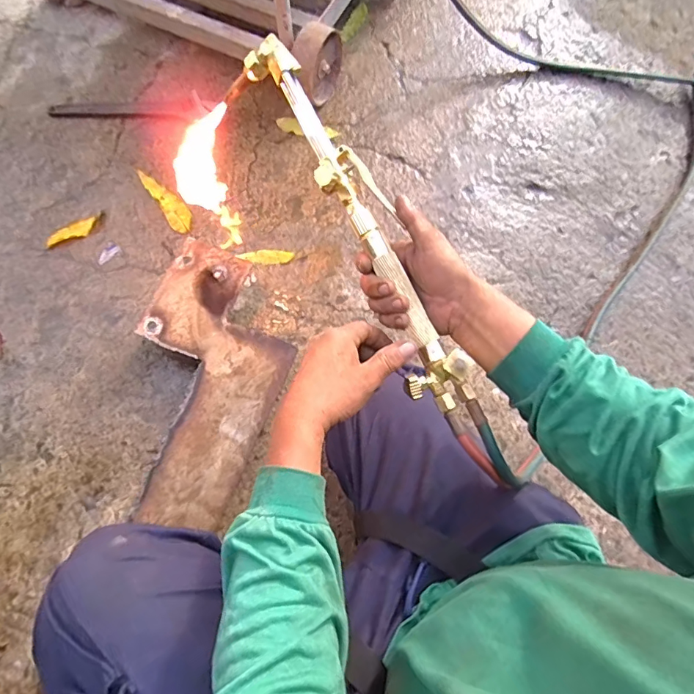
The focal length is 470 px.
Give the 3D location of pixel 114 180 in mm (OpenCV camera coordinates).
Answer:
(-490, -352, 983)

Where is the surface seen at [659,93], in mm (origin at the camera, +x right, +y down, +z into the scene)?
(785, -636, 1168)

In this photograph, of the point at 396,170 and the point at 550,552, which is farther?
the point at 396,170

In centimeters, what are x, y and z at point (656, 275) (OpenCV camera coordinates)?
(66.1, -15.2, 99.2)

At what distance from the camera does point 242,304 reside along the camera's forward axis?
0.878 meters

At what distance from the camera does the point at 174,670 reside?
0.395 meters

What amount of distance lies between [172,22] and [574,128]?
93.8 centimetres

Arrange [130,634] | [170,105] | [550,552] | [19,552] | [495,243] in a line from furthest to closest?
[170,105], [495,243], [19,552], [550,552], [130,634]

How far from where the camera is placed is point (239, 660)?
1.026 feet

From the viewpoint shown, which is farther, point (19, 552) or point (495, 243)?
point (495, 243)

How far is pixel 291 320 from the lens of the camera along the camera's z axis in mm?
863

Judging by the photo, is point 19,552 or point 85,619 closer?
point 85,619

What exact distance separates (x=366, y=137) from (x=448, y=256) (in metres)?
0.680

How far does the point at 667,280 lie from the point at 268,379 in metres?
0.872

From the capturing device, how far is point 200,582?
44.7 cm

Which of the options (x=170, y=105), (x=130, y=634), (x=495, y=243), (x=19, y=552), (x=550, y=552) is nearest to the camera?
(x=130, y=634)

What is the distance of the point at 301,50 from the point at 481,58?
46.1cm

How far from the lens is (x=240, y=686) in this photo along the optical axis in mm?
301

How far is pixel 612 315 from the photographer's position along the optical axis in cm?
93.9

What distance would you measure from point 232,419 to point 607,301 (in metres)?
0.767

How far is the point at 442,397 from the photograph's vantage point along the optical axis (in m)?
0.456

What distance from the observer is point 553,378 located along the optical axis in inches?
15.85

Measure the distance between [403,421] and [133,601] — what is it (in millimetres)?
349
